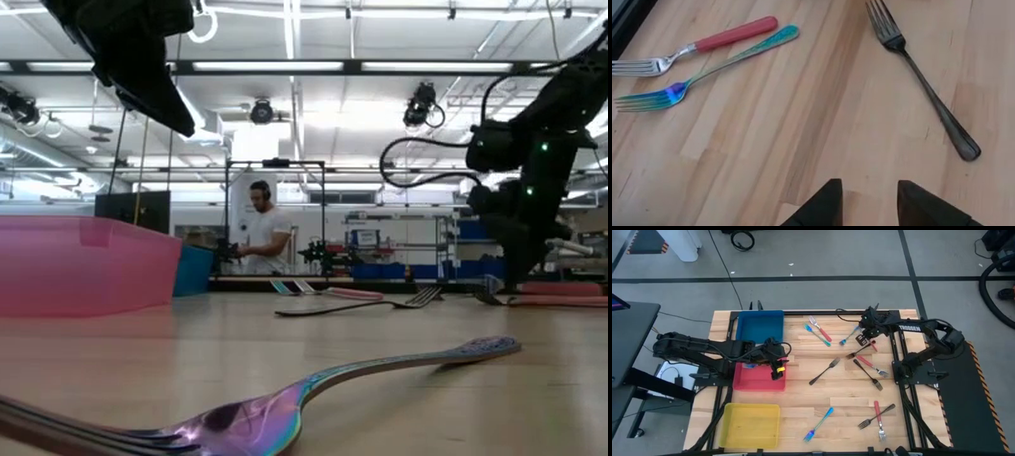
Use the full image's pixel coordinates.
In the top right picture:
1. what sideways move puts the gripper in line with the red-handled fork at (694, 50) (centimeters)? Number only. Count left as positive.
18.8
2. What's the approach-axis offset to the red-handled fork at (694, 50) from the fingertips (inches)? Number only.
10.6
